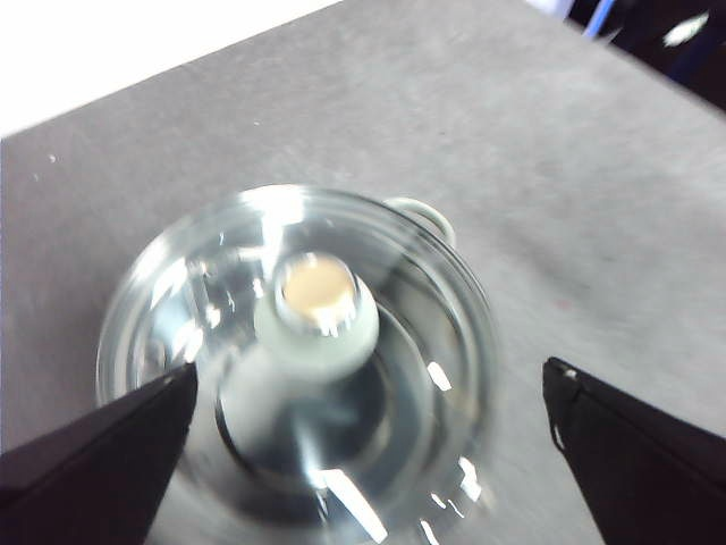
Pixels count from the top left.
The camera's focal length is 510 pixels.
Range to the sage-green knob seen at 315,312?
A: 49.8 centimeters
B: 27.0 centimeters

B

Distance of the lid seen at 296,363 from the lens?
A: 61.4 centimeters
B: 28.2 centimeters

B

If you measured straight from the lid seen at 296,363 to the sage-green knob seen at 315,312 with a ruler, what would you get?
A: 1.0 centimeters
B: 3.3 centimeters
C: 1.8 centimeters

B

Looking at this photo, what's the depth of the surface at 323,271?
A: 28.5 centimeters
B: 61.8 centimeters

A

